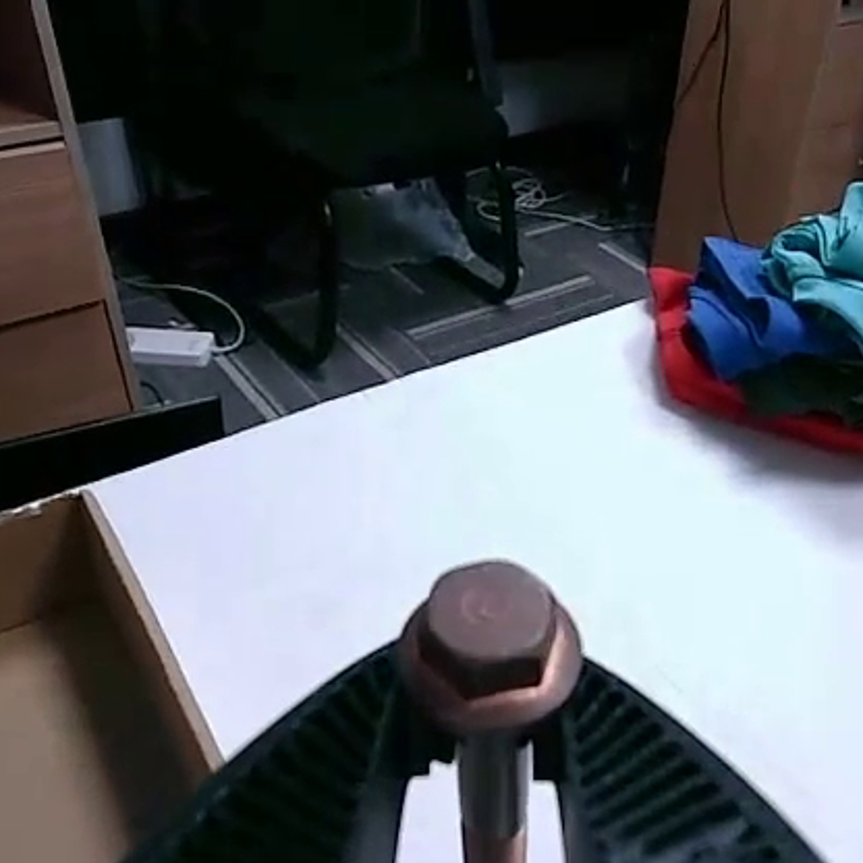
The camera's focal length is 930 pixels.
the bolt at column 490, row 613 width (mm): 17
